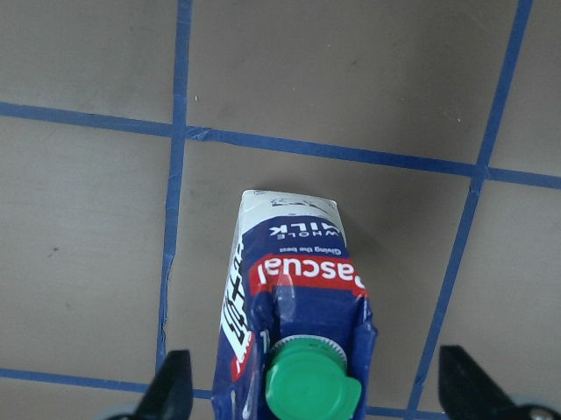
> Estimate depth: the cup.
not visible
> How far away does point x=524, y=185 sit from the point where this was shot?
32.6 centimetres
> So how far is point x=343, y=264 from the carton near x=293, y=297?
2.7 centimetres
